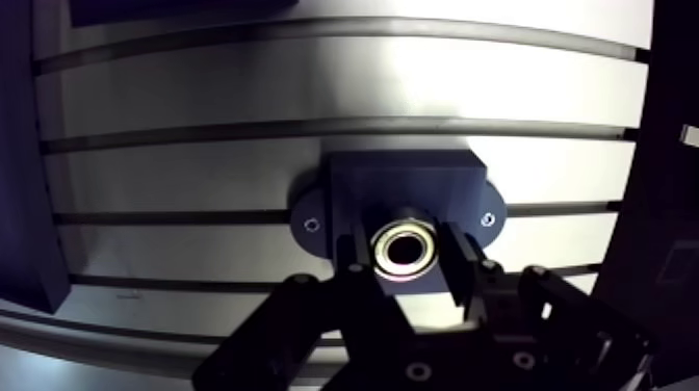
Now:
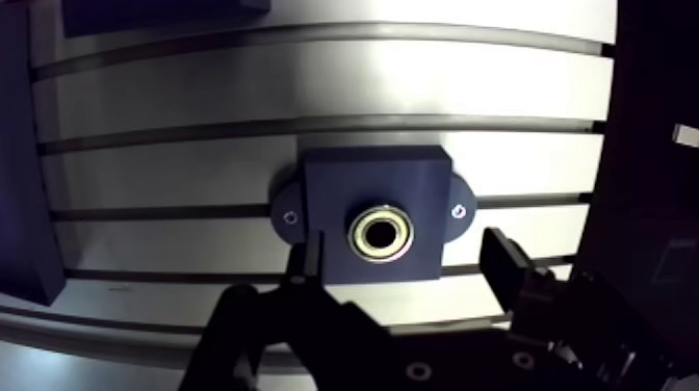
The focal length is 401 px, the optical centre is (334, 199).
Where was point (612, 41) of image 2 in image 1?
[647, 45]
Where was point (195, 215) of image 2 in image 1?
[208, 221]
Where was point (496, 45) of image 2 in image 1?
[532, 46]
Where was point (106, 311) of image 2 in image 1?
[112, 318]
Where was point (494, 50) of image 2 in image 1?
[530, 51]
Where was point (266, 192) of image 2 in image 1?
[285, 198]
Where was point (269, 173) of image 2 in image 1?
[289, 178]
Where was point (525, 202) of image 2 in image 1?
[554, 210]
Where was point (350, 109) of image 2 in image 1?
[378, 111]
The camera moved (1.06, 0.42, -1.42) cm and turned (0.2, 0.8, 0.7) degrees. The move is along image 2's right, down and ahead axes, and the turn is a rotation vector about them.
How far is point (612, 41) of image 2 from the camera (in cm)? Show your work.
Match in image 1: (647, 45)
Lens distortion: too large to triangulate
Estimated depth: about 18.6 cm
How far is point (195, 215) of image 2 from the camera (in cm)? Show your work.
Match in image 1: (208, 221)
Lens distortion: small
With the camera's turn undone = (208, 221) rotated by (-0.2, -0.8, -0.7) degrees = (202, 224)
Parallax in y = 224 - 215 = 9 px, too small to triangulate
Estimated depth: about 23.8 cm
